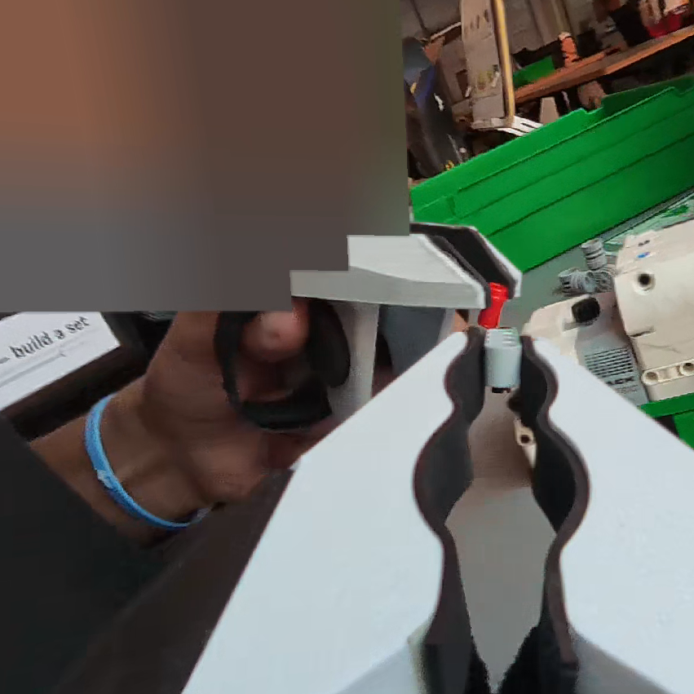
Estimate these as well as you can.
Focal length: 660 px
Length of the straight line joining the surface at x=607, y=474 and the surface at x=495, y=585 in millimetres? Number only. Answer: 190
Length of the straight line joining the surface at x=554, y=693 and the surface at x=465, y=403 in millimetres? Number only. Answer: 57
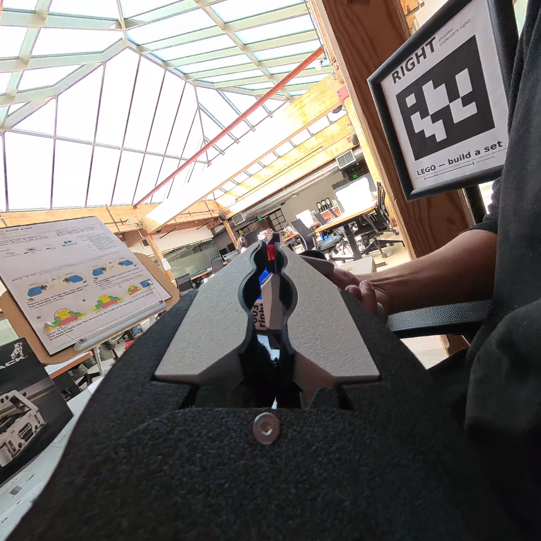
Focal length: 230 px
Length of the straight line joining the surface at x=274, y=10 and the surface at x=307, y=29 in millimetres? Number only. Answer: 781
Length of the straight line joining the surface at x=17, y=96 and the surface at x=536, y=470 in millimetres? Number only. Answer: 6551
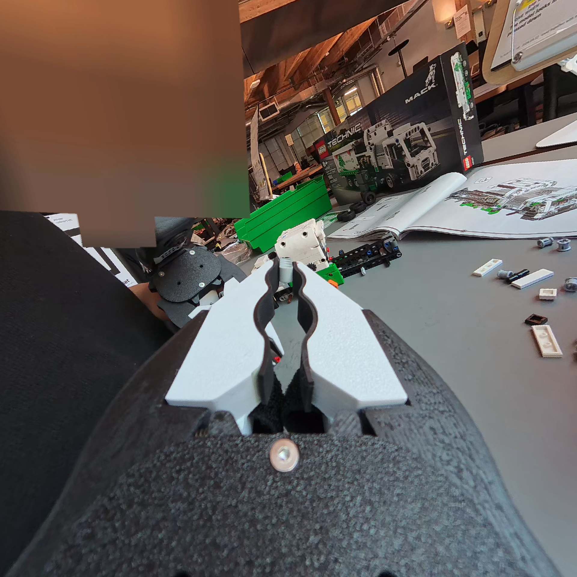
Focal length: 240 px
Length of the straight line joining the surface at x=241, y=297 and the surface at x=400, y=104 in millimetres? Number only. Answer: 533
Length of the straight line joining the surface at x=264, y=46 and the surface at x=64, y=458 in millimetres? Number only. Answer: 5227
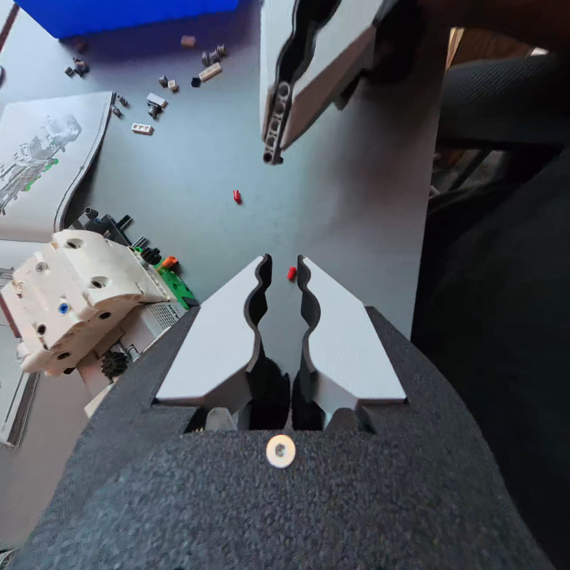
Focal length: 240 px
Length of the straight line joining the surface at x=11, y=297 and the surface at x=219, y=14 in millimetres? Number only. Answer: 345
Length of the straight line joining the surface at x=505, y=361 and the surface at x=261, y=149 in millimetres? Number only. Answer: 253
